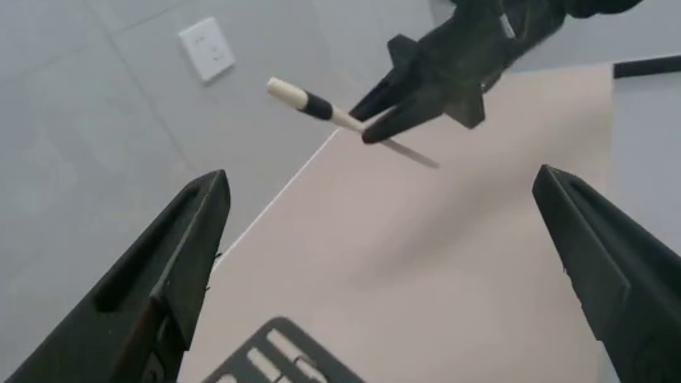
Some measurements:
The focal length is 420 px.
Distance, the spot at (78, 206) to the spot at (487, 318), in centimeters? 54.5 centimeters
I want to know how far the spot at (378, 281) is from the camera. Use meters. 0.610 meters
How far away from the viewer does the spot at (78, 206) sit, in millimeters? 562 millimeters
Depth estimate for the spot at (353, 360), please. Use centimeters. 50.4 centimeters
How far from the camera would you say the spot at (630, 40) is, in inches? 87.2 inches
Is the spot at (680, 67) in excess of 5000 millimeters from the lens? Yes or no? no
